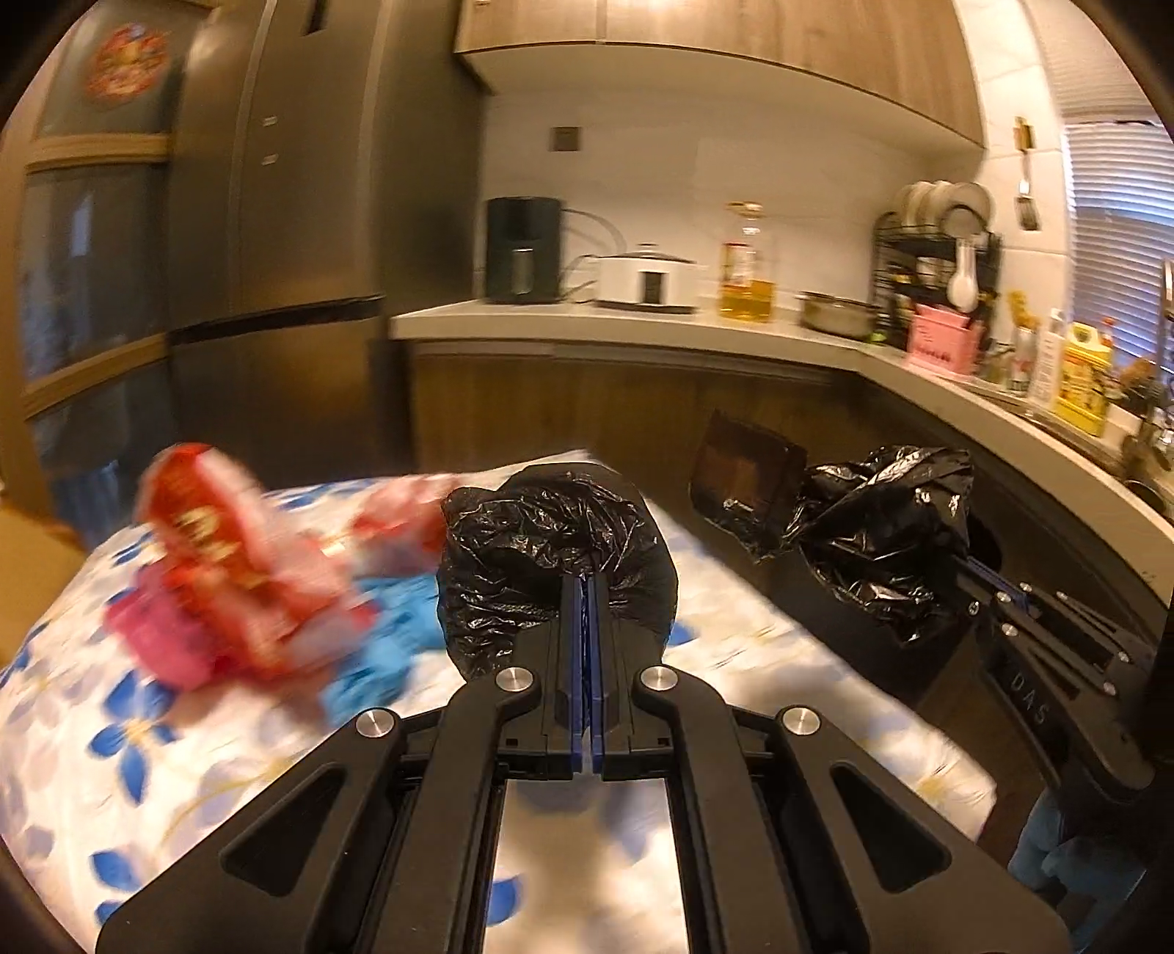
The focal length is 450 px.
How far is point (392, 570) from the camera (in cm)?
30.5
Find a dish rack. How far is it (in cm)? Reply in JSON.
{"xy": [931, 256], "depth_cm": 88.5}
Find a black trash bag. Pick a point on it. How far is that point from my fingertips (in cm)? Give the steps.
Where the fingertips would meet: at (583, 598), depth ≈ 13.1 cm
Black trash bag: at (556, 521), depth ≈ 13.9 cm
Ahead = object depth - fingertip depth = 13.9 - 13.1 = 0.8 cm
Right of the fingertips ≈ -0.8 cm
Down from the fingertips ≈ -2.2 cm
Straight-line distance = √(ahead² + right² + down²) = √(0.8² + (-0.8)² + (-2.2)²) = 2.5 cm
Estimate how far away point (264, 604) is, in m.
0.179
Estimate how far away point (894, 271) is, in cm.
110.0
